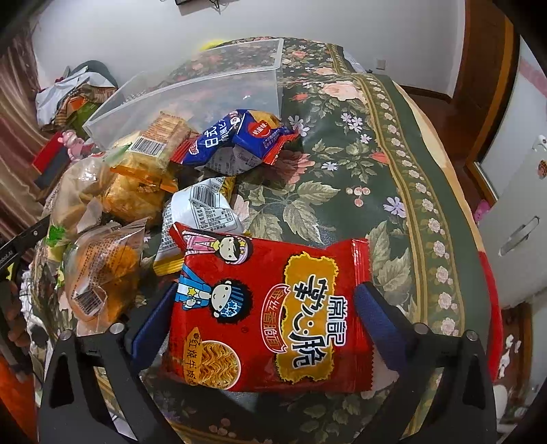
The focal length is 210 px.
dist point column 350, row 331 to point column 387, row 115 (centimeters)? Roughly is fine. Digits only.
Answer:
23
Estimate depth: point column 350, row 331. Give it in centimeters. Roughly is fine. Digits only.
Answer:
9
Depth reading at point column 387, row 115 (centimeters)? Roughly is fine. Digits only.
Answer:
19
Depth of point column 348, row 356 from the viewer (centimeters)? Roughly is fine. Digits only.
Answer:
8
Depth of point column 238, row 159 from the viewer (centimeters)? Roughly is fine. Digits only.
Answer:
15
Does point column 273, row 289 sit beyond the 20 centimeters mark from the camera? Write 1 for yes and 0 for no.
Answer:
0
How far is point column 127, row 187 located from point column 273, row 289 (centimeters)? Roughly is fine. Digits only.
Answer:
13
